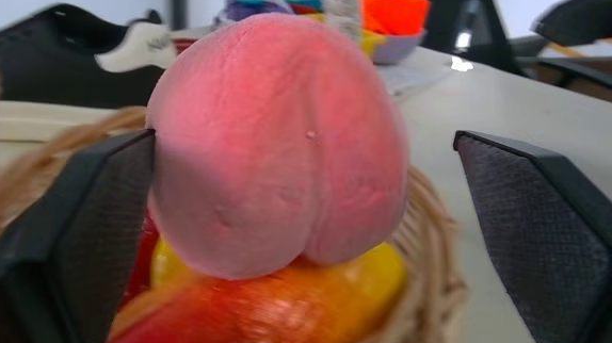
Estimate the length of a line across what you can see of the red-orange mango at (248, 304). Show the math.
Physical span ≈ 8.0 cm
Opposite edges: (129, 304), (395, 304)
Span in pixels = 395 − 129 = 266 px
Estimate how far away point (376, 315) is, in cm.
12.1
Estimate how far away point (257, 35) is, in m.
0.099
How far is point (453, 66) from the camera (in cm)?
72.0
